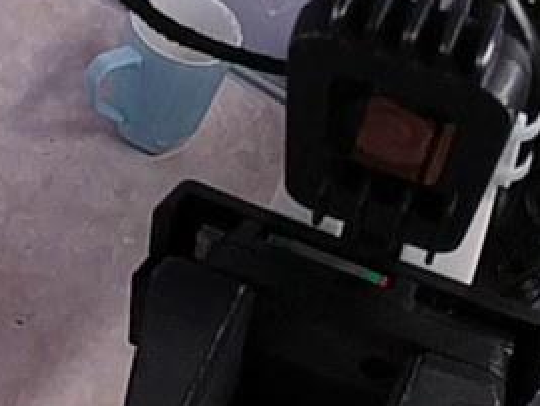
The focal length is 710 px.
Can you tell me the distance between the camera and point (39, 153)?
0.513 m

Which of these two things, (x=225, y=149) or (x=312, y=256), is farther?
(x=225, y=149)

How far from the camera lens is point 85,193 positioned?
50.7 cm

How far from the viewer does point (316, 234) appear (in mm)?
164

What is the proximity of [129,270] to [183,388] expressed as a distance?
363 millimetres

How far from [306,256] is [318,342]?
0.020 m

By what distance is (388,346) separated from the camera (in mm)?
144

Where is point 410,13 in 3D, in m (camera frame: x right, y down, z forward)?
(0.019, -0.026, 0.094)

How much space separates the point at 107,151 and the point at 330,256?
0.406 metres

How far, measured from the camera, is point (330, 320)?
0.485 feet

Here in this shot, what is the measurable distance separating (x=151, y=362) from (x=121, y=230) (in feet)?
1.237

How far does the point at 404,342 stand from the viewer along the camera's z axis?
14.3 cm

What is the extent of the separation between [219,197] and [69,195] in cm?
35.7

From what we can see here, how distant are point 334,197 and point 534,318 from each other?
6.2 centimetres

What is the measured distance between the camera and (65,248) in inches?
18.74

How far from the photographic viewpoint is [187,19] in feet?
1.628

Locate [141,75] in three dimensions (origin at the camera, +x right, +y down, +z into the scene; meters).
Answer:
(-0.088, -0.085, 0.475)

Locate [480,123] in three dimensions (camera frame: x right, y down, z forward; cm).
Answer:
(2.9, -1.1, 9.6)

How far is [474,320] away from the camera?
0.510 feet
